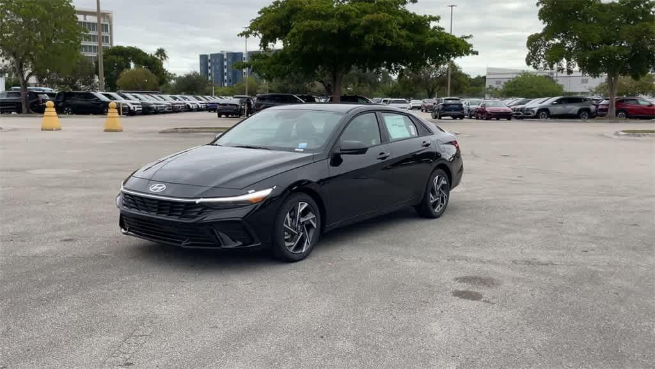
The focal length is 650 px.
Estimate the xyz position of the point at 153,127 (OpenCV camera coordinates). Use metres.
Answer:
(-7.89, -2.56, 29.22)

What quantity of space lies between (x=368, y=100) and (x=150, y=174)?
30.4 m

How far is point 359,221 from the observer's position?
6.82 m

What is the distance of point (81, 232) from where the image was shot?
23.2 feet

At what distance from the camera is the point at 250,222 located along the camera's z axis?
5.49 m

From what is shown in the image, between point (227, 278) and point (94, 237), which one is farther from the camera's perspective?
point (94, 237)

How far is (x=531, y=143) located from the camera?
21.5 metres

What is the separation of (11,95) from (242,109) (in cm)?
1791

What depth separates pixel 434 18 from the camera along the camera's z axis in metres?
33.8

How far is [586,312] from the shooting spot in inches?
186

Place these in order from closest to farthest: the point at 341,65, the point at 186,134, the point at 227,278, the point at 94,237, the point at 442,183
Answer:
the point at 227,278 < the point at 94,237 < the point at 442,183 < the point at 186,134 < the point at 341,65

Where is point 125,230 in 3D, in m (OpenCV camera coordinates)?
(-1.87, 0.43, 5.97)

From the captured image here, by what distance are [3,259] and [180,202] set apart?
185cm

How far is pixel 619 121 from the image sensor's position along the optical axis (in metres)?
40.2

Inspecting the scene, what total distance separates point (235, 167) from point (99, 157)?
10.1 m

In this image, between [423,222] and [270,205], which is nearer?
[270,205]

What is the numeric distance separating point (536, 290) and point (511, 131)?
986 inches

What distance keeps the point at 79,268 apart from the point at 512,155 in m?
13.4

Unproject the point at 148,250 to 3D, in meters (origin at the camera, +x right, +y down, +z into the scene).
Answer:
(-1.74, 0.64, 6.28)

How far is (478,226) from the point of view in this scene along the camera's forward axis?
7676mm

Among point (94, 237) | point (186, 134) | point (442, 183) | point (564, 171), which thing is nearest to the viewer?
point (94, 237)

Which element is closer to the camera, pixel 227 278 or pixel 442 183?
pixel 227 278

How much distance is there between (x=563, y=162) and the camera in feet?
50.3
